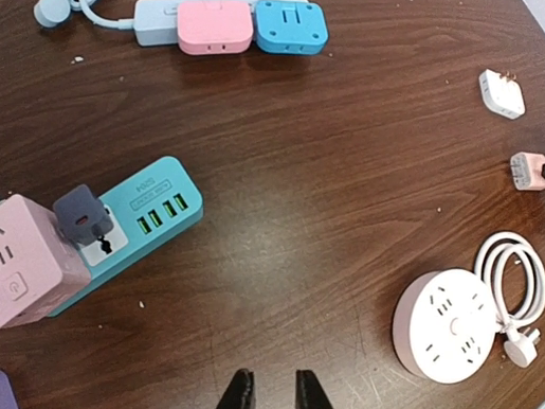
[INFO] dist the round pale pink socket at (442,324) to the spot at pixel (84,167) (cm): 32.7
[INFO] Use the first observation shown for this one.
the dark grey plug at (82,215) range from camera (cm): 20.1
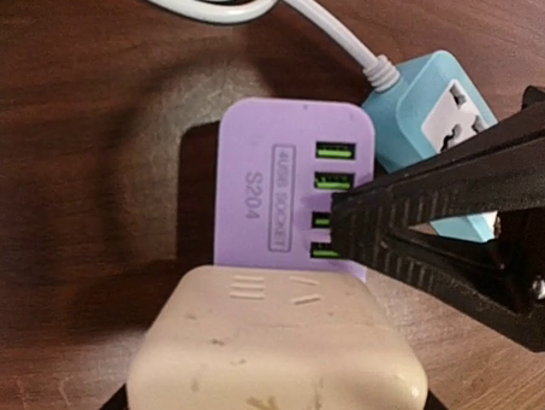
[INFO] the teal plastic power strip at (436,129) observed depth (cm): 15.7
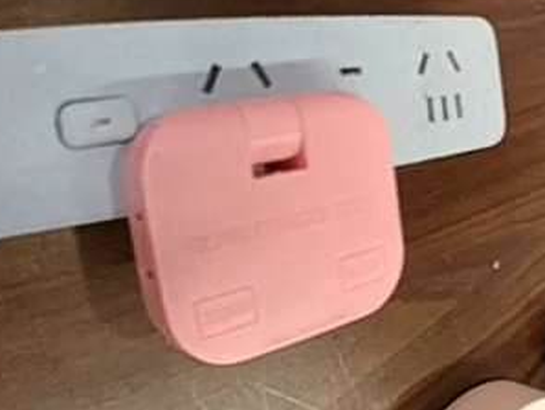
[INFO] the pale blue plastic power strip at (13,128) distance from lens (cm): 12.3
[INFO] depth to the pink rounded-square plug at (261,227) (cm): 13.5
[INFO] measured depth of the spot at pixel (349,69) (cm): 16.4
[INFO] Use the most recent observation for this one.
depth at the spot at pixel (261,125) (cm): 13.5
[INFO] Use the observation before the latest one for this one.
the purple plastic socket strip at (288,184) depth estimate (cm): 12.3
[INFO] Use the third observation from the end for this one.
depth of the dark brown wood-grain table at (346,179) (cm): 31.2
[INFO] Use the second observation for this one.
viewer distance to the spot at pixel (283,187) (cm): 12.3
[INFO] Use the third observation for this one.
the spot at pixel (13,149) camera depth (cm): 12.4
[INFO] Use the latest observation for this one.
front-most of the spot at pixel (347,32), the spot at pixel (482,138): spot at pixel (347,32)
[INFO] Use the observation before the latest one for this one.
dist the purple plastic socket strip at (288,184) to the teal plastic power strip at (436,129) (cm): 7.6
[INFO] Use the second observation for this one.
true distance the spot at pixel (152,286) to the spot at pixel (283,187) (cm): 6.7
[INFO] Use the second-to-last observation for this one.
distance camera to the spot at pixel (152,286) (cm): 15.0
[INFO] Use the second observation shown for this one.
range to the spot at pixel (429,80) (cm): 15.4
